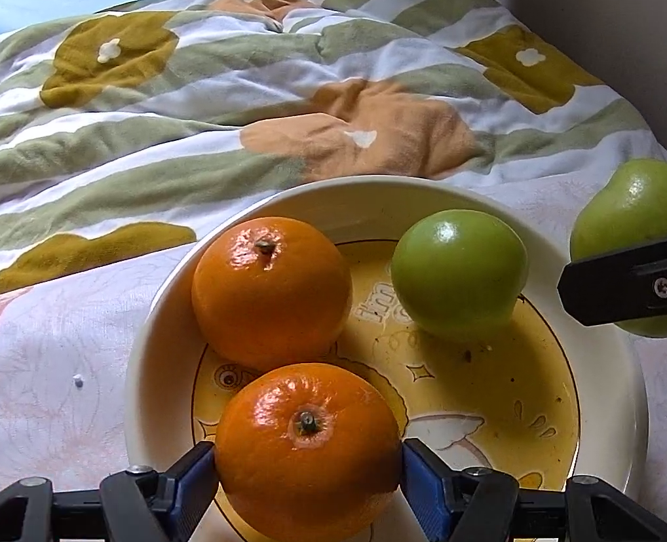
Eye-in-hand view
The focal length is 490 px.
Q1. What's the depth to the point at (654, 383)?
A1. 0.200m

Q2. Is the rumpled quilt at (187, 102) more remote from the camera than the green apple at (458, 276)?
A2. Yes

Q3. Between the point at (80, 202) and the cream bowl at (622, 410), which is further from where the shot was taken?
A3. The point at (80, 202)

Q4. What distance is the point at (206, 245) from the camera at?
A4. 0.203m

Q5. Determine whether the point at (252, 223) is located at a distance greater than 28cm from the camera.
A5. No

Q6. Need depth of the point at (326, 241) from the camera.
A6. 0.188m

